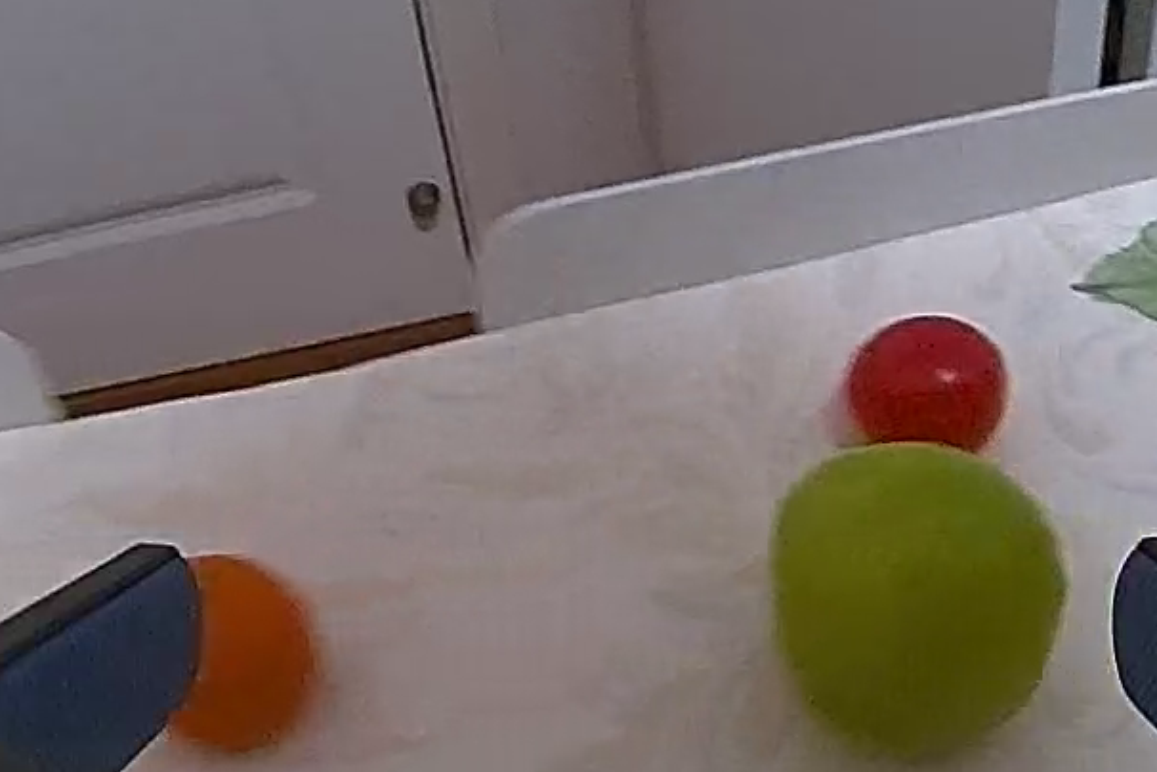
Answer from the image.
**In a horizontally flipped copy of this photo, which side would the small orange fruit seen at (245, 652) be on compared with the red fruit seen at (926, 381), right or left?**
right

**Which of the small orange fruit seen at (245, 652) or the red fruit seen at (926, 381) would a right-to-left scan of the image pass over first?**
the red fruit

